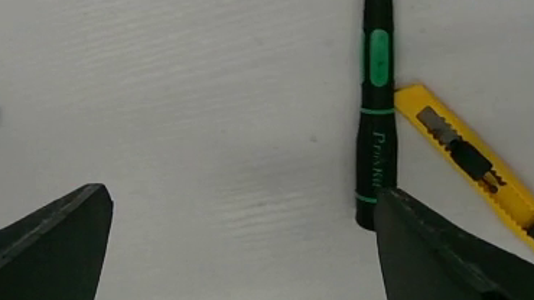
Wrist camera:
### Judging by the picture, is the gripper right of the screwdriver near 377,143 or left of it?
Left

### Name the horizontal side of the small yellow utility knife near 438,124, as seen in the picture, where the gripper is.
Left

